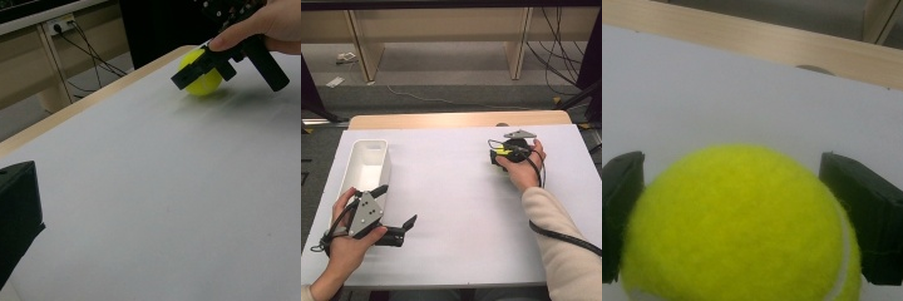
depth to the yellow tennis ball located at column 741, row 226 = 0.068 metres
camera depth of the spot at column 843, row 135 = 0.186 metres
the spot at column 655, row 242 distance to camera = 0.067 metres
